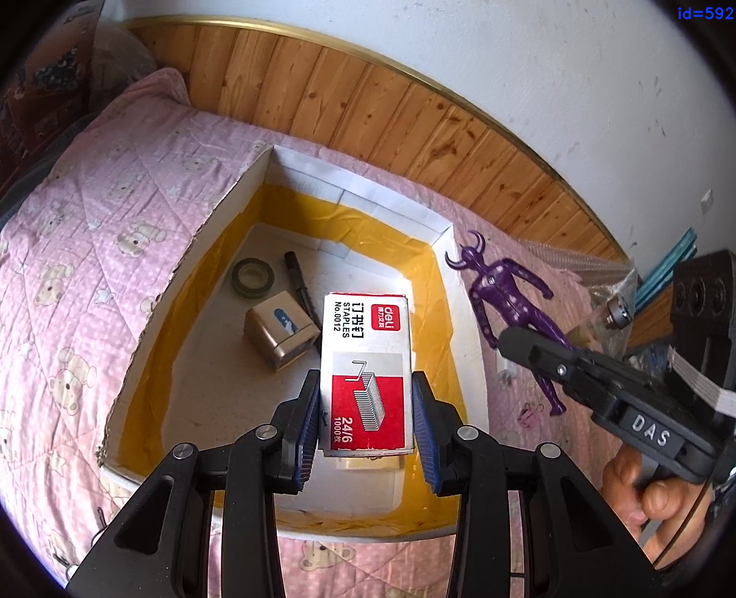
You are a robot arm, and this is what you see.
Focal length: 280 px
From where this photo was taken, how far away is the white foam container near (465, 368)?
222 mm
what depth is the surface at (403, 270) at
374 mm
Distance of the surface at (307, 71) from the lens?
399 mm
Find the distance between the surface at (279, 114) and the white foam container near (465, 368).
574 mm
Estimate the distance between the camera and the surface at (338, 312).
122 mm
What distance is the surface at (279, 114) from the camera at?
473 mm
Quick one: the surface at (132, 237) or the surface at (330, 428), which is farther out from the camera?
the surface at (132, 237)
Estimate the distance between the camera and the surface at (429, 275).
327 mm
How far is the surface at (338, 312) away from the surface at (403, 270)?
265 mm
